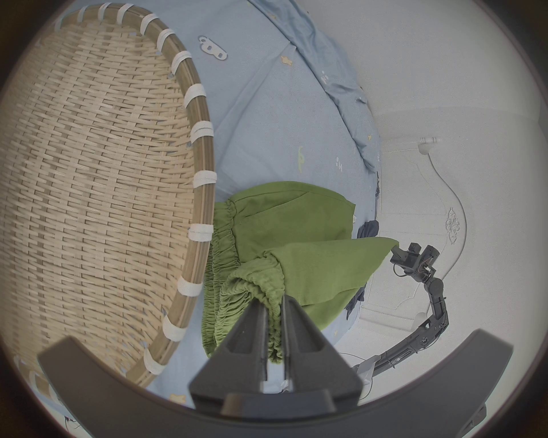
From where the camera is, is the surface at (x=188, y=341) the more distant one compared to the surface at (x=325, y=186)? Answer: Nope
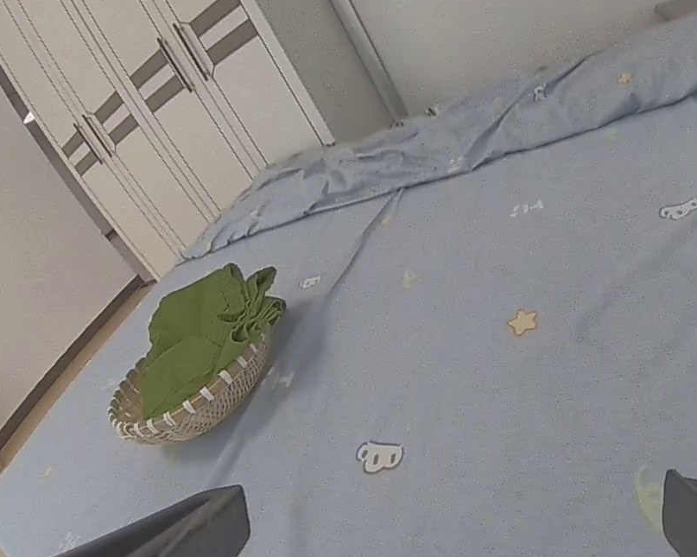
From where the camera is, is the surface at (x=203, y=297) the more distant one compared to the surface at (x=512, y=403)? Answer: Yep
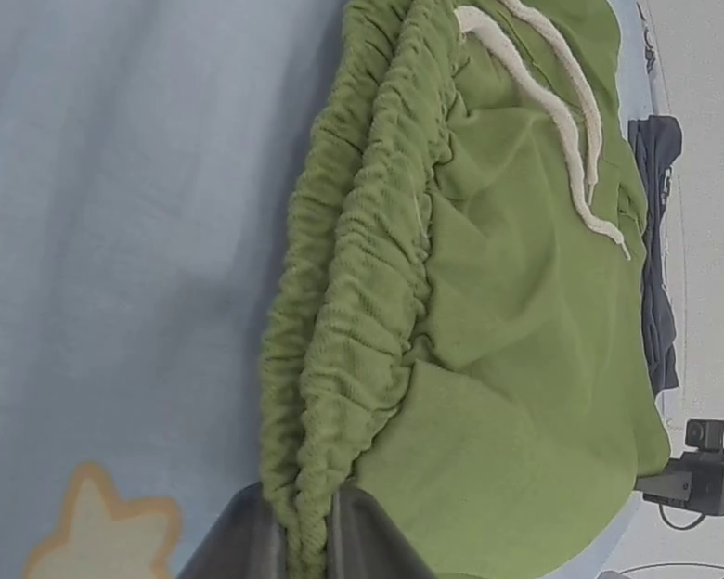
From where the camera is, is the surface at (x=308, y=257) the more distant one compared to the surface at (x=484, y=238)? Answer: Nope
